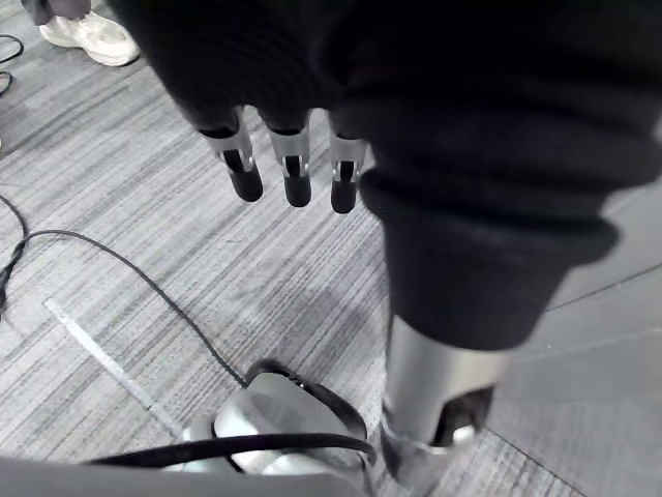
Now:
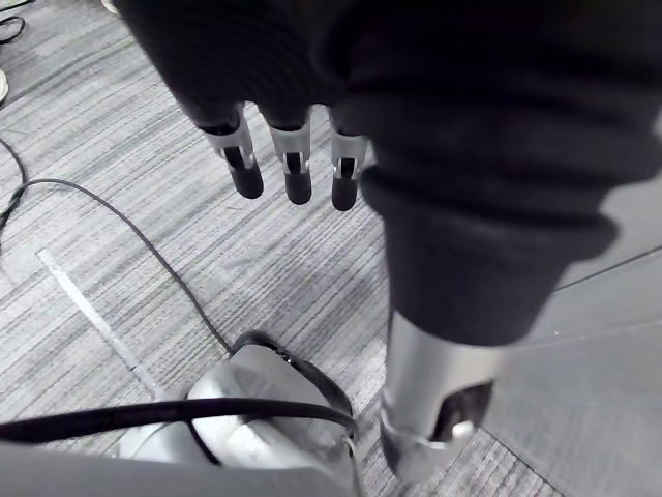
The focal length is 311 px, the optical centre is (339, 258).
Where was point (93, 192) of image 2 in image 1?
[94, 238]
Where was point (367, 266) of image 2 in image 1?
[367, 285]
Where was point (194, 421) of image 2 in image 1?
[233, 455]
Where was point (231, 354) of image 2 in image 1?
[244, 385]
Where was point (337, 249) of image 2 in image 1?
[336, 271]
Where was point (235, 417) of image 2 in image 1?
[269, 449]
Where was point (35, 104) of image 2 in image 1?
[29, 156]
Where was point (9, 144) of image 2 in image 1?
[7, 197]
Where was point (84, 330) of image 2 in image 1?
[97, 375]
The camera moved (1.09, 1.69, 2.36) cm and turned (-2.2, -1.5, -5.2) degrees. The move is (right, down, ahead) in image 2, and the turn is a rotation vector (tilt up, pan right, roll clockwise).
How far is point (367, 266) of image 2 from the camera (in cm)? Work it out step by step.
Match in image 1: (367, 285)
Lens distortion: small
With the camera's turn undone = (367, 285) rotated by (2.2, 1.5, 5.2) degrees = (373, 276)
Disparity in y = 276 - 266 = 10 px
Pixels from centre = 276 - 258 = 18 px
Depth = (focal length * move down - pixels from centre * move ahead) / disparity = (311 * 1.69 - 18 * 2.36) / 10 = (525.59 - 42.48) / 10 = 483.11 / 10 = 48.3 cm
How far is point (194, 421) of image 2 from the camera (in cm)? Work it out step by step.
Match in image 1: (233, 455)
Lens distortion: small
With the camera's turn undone = (233, 455) rotated by (2.2, 1.5, 5.2) degrees = (228, 427)
Disparity in x = 228 - 194 = 34 px
Pixels from centre = 228 - 339 = -111 px
Depth = (focal length * move right - pixels from centre * move ahead) / disparity = (311 * 1.09 - (-111) * 2.36) / 34 = (338.99 - (-261.96)) / 34 = 600.95 / 34 = 17.7 cm
